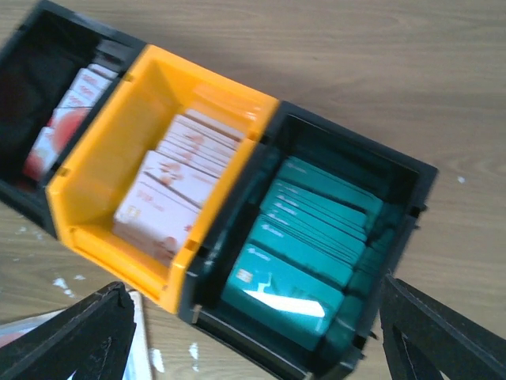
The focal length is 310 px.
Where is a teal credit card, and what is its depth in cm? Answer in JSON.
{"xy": [280, 296], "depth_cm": 25.0}
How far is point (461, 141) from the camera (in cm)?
28.8
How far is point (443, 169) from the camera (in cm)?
28.3
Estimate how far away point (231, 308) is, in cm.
25.2
